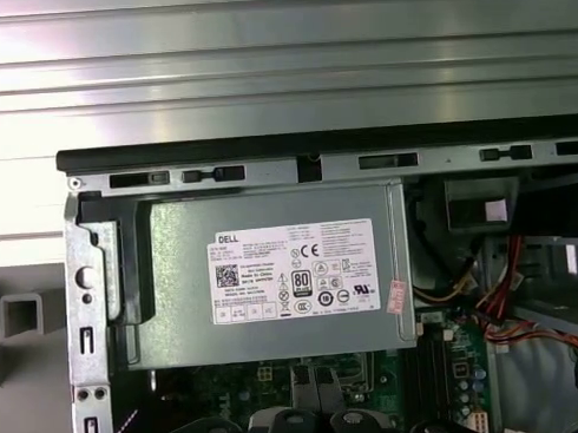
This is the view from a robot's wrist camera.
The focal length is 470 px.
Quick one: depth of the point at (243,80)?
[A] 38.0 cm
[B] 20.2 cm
A
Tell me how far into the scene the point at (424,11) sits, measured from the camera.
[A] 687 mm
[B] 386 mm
B
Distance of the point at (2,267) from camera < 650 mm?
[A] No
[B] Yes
B
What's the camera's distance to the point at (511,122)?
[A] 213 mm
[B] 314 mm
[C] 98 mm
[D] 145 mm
A
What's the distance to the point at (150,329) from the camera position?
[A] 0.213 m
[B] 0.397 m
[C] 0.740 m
A
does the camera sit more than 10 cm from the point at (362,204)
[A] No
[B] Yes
B
